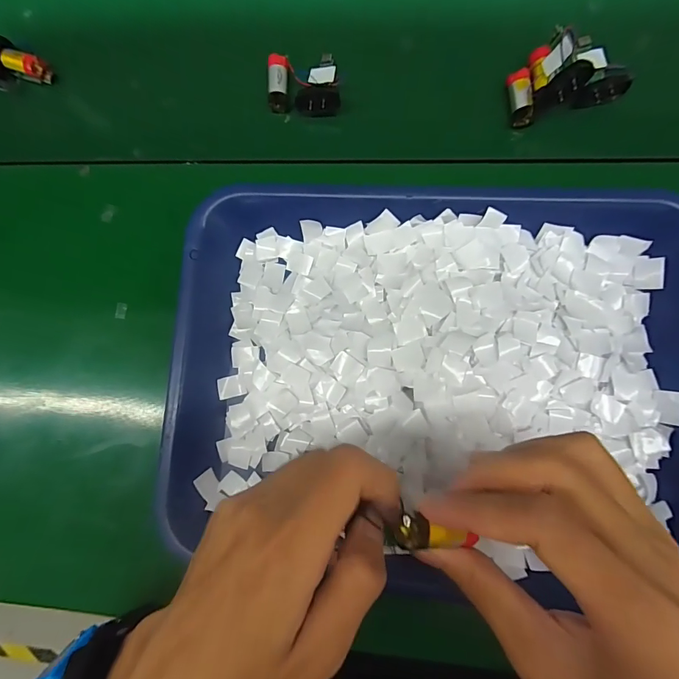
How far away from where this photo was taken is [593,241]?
10.63 inches

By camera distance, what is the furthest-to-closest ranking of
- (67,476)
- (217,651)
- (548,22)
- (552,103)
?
(548,22) > (67,476) > (552,103) > (217,651)

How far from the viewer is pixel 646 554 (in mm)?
137

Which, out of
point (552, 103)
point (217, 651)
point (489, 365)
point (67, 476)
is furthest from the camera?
point (67, 476)

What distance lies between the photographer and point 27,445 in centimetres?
30.6

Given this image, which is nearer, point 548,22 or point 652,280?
point 652,280

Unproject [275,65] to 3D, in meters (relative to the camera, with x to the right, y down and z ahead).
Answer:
(-0.048, -0.207, 0.304)

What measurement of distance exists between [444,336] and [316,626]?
0.546 feet

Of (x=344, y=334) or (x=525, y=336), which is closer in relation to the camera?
(x=525, y=336)

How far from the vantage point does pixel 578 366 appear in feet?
0.832

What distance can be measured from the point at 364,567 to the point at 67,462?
26.3 centimetres

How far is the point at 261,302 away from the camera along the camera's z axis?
29.3cm

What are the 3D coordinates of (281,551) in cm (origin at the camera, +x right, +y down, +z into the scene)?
(-2.1, 7.9, 14.9)

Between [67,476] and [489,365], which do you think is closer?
[489,365]

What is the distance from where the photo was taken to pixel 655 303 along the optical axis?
26.1 centimetres

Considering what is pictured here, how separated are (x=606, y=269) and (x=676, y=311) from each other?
4.7 centimetres

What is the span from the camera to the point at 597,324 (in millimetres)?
259

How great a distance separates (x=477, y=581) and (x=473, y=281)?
166 mm

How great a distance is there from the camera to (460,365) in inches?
9.71

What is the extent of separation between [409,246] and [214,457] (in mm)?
198

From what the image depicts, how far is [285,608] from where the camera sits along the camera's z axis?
0.145 meters

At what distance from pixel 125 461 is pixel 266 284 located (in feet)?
0.556

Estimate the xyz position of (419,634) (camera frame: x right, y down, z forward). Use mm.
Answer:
(62, 232, 315)
